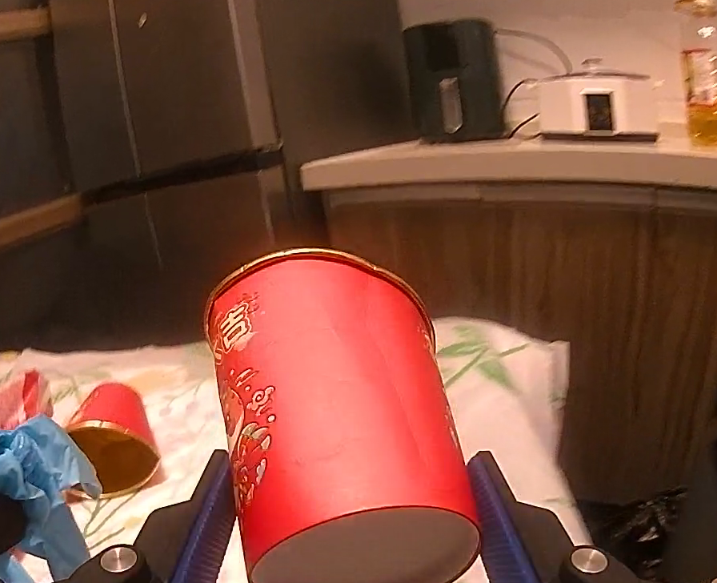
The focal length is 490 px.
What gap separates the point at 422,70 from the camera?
107.3 centimetres

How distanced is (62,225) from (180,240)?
505mm

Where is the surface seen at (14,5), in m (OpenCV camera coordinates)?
(-0.994, -0.882, 1.007)

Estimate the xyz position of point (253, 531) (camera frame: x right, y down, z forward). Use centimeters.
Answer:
(-2.1, 4.8, 9.0)

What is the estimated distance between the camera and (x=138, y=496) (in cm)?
28.9

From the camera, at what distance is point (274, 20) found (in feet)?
2.804

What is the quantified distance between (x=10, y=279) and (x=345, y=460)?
1391 millimetres

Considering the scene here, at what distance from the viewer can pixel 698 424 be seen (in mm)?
713

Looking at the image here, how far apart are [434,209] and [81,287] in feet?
3.481

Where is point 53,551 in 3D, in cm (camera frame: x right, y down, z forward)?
(-11.7, 9.5, 14.2)

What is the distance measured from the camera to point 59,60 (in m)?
1.072

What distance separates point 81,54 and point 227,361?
128.1 cm

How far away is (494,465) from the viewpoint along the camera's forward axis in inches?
4.14

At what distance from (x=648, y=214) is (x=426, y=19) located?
0.912 m

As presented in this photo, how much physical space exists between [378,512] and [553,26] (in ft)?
4.425

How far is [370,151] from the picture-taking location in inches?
41.64

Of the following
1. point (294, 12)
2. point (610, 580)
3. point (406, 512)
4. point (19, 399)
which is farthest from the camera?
point (294, 12)

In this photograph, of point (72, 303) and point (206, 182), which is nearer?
point (206, 182)

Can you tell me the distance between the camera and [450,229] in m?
0.862

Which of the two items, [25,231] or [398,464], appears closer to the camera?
[398,464]

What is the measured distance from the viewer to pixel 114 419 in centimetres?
29.5

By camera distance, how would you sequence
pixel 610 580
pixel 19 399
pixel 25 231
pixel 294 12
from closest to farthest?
pixel 610 580 < pixel 19 399 < pixel 294 12 < pixel 25 231

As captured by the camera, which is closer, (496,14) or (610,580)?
(610,580)
